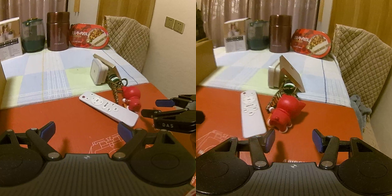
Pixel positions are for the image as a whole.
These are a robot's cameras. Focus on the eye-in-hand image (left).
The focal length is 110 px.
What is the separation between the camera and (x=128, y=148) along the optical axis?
0.225 feet

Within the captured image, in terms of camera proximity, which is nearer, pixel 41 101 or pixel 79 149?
pixel 79 149

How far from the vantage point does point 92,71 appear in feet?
1.095

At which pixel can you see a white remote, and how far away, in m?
(108, 108), 0.249 m

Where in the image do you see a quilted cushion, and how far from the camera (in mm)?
(127, 40), 681 mm

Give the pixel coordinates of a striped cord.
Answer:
[115,89]

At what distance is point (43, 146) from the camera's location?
0.065 metres

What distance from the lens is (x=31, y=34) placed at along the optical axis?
37.8 centimetres

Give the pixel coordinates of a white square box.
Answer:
(98, 73)

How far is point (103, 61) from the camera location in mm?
306

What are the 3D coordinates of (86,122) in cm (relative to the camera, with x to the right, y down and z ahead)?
(-2.3, 5.2, 23.2)

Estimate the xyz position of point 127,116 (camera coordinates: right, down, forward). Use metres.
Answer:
(0.064, 0.039, 0.236)

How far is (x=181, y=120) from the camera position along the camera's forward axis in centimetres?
13.4

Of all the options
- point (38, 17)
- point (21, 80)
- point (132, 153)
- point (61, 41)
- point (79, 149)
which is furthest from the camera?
point (38, 17)

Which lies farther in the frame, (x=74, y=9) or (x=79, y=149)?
(x=74, y=9)

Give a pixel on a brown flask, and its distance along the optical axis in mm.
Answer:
(58,31), 419 mm

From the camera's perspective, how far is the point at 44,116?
222mm

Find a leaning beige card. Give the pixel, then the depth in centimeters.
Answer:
(111, 64), 29.8 centimeters

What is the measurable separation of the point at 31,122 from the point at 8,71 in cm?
26.2

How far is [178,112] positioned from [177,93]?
71.9cm

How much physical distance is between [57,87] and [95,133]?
0.539 feet

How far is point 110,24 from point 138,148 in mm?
669

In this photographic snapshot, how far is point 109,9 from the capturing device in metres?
0.531
